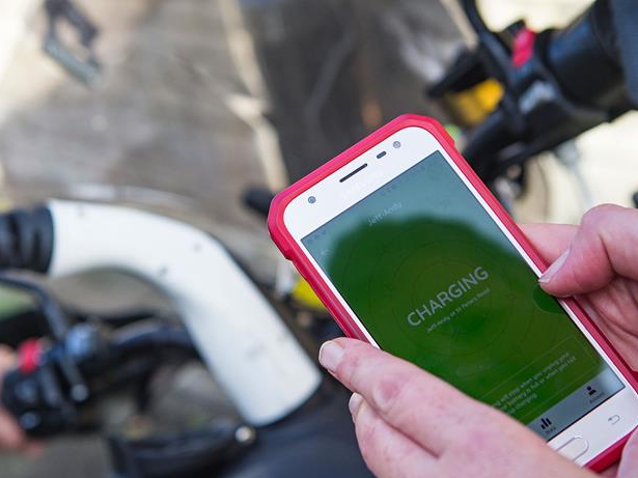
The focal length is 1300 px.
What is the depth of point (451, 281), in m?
0.504
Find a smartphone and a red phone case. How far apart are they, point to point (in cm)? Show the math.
Smartphone: pixel (455, 289), depth ~ 50.3 cm
Red phone case: pixel (495, 205), depth ~ 51.1 cm
Difference across the image ~ 3.7 cm
Depth difference = 51.1 - 50.3 = 0.8 cm
Straight-line distance = sqrt(difference across the image**2 + depth difference**2) = sqrt(3.7**2 + 0.8**2) = 3.8 cm
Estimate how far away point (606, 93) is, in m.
0.537
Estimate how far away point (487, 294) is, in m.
0.503
